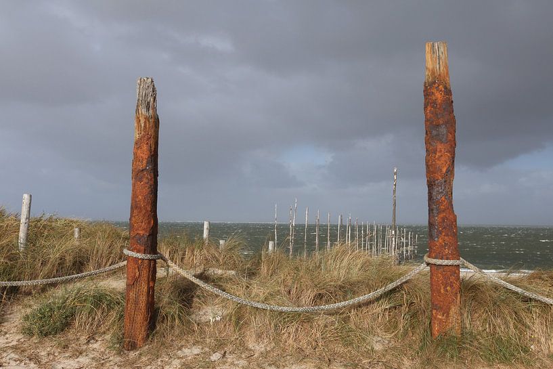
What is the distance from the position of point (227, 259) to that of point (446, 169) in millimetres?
4763

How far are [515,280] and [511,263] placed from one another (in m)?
29.3

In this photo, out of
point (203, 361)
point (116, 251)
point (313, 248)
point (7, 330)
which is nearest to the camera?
point (203, 361)

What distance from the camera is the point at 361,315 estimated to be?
15.5 ft

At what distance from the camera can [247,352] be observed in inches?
170

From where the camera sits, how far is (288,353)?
4246 millimetres

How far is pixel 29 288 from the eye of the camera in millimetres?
6211

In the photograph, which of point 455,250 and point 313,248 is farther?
point 313,248

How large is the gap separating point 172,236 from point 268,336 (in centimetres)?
439

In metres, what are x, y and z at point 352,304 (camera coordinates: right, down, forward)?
(0.98, 1.54, 4.87)

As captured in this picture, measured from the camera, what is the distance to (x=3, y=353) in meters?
4.47

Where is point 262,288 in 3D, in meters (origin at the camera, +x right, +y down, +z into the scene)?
(-0.19, 1.40, 5.10)

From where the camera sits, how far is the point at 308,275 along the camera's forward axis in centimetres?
531

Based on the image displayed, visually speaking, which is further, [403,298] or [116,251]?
[116,251]

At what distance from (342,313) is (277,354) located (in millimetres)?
1028

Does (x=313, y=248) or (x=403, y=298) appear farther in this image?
(x=313, y=248)

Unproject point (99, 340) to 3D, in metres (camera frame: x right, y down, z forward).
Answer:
(-2.17, 1.92, 4.66)

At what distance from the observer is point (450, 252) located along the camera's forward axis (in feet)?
13.7

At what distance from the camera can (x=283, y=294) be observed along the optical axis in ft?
16.3

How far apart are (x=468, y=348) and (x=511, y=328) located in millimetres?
697

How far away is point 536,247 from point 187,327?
182ft

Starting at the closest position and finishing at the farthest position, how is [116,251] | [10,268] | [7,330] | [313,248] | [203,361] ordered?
[203,361] < [7,330] < [10,268] < [116,251] < [313,248]

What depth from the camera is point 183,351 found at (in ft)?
14.4
